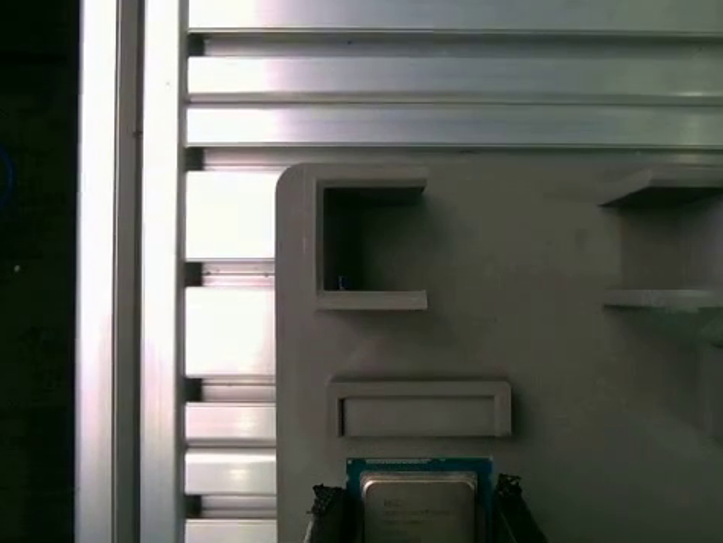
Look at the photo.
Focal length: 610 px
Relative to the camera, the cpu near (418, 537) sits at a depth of 5.8 inches.
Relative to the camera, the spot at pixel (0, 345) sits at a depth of 42.2 inches.
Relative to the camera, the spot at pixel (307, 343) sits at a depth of 7.9 inches.
